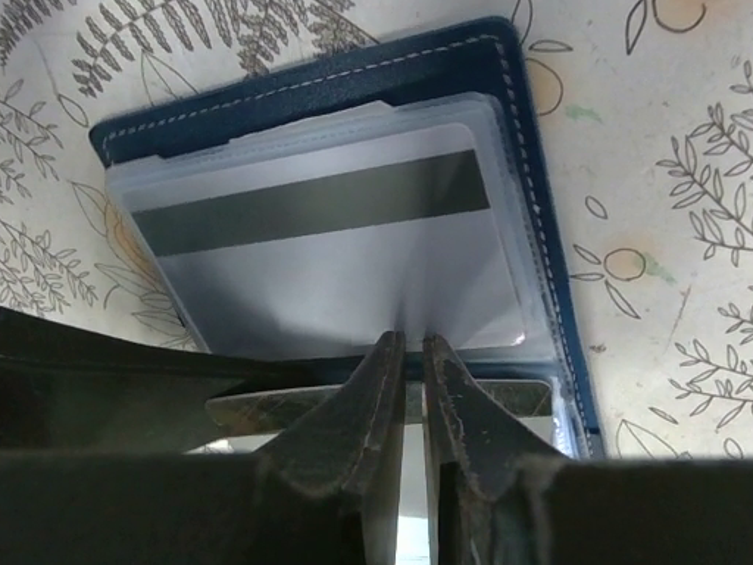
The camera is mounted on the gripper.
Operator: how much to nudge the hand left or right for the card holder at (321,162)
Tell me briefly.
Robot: About 2.0 centimetres left.
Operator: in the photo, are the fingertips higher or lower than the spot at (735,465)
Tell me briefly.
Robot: The fingertips are higher in the photo.
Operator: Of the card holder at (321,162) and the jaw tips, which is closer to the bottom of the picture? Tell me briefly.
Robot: The jaw tips are nearer the bottom of the picture than the card holder at (321,162).
